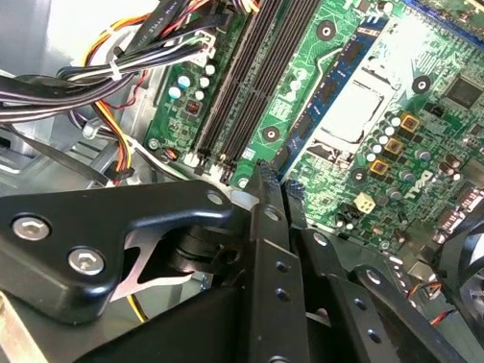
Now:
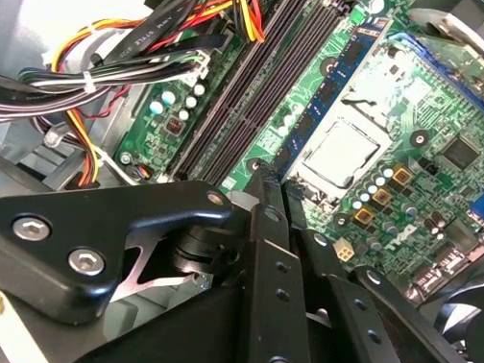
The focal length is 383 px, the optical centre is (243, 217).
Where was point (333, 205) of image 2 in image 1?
[349, 160]
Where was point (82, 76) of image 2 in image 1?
[108, 66]
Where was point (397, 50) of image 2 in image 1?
[385, 3]
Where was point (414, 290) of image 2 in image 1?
[440, 235]
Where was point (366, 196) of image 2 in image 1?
[378, 147]
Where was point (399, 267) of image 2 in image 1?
[423, 214]
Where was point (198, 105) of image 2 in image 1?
[211, 84]
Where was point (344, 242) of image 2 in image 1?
[364, 196]
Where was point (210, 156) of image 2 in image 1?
[228, 130]
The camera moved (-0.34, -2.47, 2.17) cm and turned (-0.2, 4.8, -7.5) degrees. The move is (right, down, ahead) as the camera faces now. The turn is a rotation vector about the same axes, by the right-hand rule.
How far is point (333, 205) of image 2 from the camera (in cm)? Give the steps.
In image 1: (349, 160)
Lens distortion: small
Without the rotation = (349, 160) rotated by (0.2, -4.8, 7.5) degrees = (322, 172)
Disparity in y = 172 - 205 = -33 px
Pixels from centre = 172 - 217 = -45 px
Depth = (focal length · move down - pixels from centre · move ahead) / disparity = (383 · (-2.47) - (-45) · 2.17) / (-33) = (-946.01 - (-97.65)) / (-33) = -848.36 / (-33) = 25.7 cm
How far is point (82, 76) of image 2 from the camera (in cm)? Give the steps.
In image 1: (108, 66)
Lens distortion: small
Without the rotation = (108, 66) rotated by (0.2, -4.8, 7.5) degrees = (93, 41)
Disparity in y = 41 - 76 = -35 px
Pixels from centre = 41 - 217 = -176 px
Depth = (focal length · move down - pixels from centre · move ahead) / disparity = (383 · (-2.47) - (-176) · 2.17) / (-35) = (-946.01 - (-381.92)) / (-35) = -564.09 / (-35) = 16.1 cm
